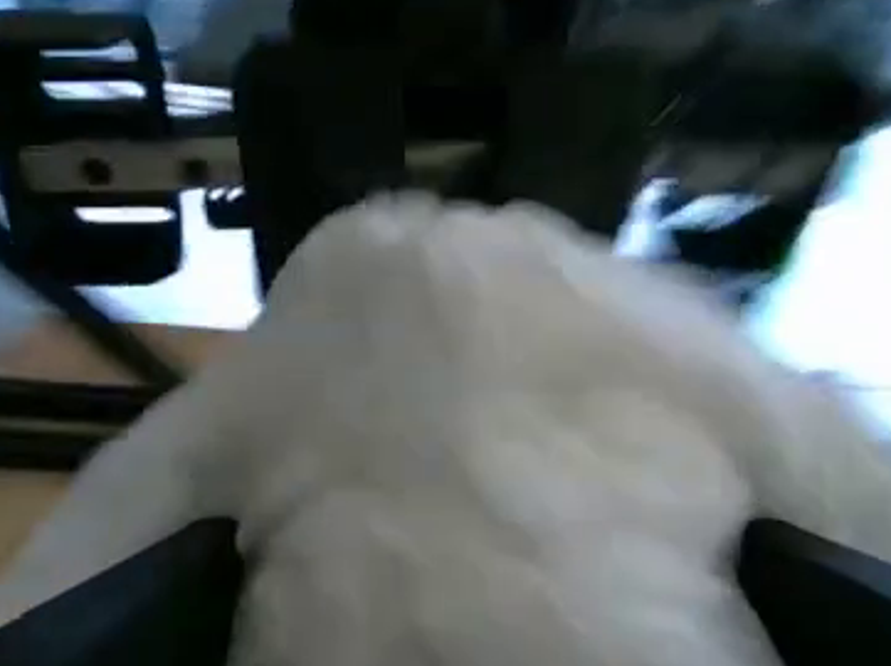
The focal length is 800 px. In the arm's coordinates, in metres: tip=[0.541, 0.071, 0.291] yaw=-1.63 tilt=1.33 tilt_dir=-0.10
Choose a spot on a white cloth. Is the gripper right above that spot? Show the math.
White cloth: at (504, 511)
Spot straight below the gripper: (488, 550)
Offset right in the image: about -0.004 m
Offset up in the image: about -0.013 m (as if seen from straight overhead; perspective puts the point's pixel above the landing spot)
Image right, in the arm's axes = (cos(yaw), sin(yaw)) = (cos(-1.63), sin(-1.63)) = (-0.059, -0.998)
Image up, in the arm's axes = (-sin(yaw), cos(yaw)) = (0.998, -0.059)
Move = offset right * image right + offset up * image up = -0.004 * (-0.059, -0.998) + (-0.013) * (0.998, -0.059) = (-0.013, 0.005) m
Goal = tip + move = (0.541, 0.071) + (-0.013, 0.005) = (0.528, 0.076) m
Distance to move = sqrt((-0.013)^2 + 0.005^2) = 0.014 m
Lined up (within 0.02 m)? 0.014 < 0.02, so yes
